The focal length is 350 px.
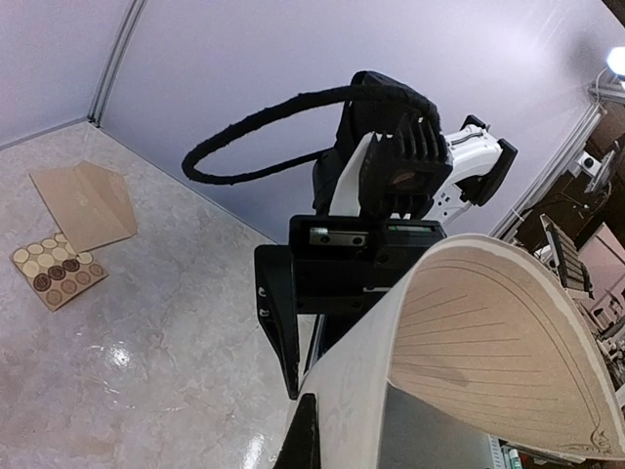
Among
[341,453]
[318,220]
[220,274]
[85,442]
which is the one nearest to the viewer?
[341,453]

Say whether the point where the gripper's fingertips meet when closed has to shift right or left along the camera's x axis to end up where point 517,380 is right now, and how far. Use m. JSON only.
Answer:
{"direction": "right", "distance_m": 0.083}

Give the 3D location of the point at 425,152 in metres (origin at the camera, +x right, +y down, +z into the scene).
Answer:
(0.047, -0.035, 0.138)

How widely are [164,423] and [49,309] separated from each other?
0.679ft

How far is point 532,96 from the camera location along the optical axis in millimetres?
607

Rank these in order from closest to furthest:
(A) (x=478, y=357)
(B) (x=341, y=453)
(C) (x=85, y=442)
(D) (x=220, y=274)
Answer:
1. (B) (x=341, y=453)
2. (A) (x=478, y=357)
3. (C) (x=85, y=442)
4. (D) (x=220, y=274)

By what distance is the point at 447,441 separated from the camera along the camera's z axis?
1.801ft

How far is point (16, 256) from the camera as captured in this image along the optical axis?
0.354 m

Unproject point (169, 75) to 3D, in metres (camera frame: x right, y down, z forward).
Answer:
(-0.337, -0.372, 0.701)

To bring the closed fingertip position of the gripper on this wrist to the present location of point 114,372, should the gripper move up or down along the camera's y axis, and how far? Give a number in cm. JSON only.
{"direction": "down", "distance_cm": 11.5}

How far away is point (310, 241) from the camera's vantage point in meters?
0.207

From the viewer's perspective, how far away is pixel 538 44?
1.811 ft

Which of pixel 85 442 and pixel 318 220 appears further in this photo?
pixel 85 442

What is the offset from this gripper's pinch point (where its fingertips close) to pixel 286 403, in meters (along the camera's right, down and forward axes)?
(-0.040, 0.191, 0.364)

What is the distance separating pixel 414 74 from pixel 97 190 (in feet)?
2.154

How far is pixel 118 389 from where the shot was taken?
0.334m

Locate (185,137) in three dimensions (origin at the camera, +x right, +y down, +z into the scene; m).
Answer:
(-0.307, -0.234, 0.765)

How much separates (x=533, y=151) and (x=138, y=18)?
0.976 m

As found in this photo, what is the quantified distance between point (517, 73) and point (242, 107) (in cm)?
60.6

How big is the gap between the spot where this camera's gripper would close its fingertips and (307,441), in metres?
0.026

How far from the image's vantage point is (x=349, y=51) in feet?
2.079

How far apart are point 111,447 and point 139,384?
0.092m

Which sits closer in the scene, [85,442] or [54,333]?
[85,442]

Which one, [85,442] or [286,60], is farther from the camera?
[286,60]

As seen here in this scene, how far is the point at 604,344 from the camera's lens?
2.134m

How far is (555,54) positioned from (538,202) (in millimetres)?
347

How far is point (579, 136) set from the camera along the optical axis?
606 millimetres
